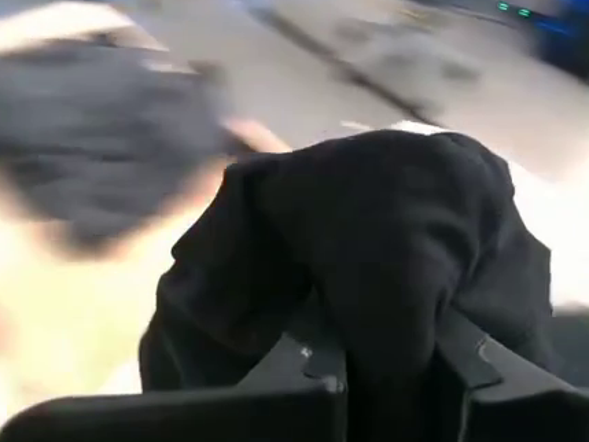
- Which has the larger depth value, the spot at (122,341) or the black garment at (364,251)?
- The spot at (122,341).
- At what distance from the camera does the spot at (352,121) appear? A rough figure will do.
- 2.2 m.
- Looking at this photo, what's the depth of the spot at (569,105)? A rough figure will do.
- 2.3 m.
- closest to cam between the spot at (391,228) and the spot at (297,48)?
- The spot at (391,228).
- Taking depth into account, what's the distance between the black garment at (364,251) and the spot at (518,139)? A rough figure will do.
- 2.3 m.
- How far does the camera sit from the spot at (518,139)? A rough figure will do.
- 2.1 m.
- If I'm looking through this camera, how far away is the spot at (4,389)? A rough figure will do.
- 0.4 m.
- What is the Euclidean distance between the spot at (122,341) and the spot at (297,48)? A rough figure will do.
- 2.3 m.
